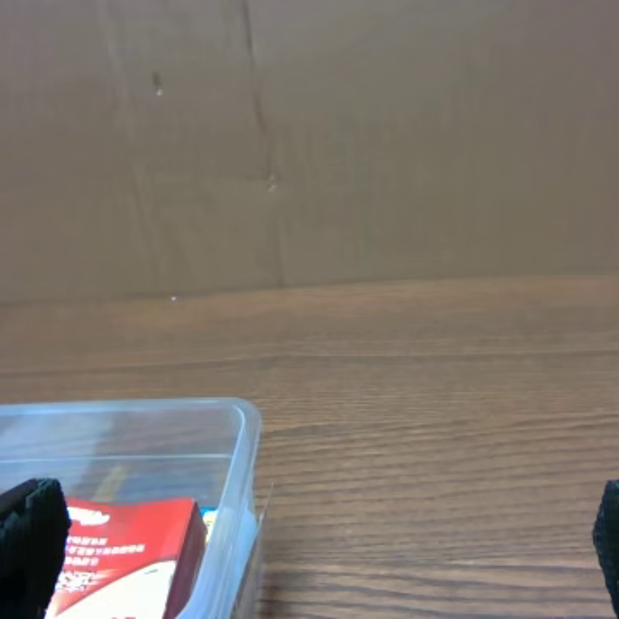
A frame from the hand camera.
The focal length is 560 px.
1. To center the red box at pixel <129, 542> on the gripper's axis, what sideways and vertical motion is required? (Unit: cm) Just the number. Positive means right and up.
[-8.6, -12.6]
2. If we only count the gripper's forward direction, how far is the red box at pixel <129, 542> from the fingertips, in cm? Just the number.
10.8
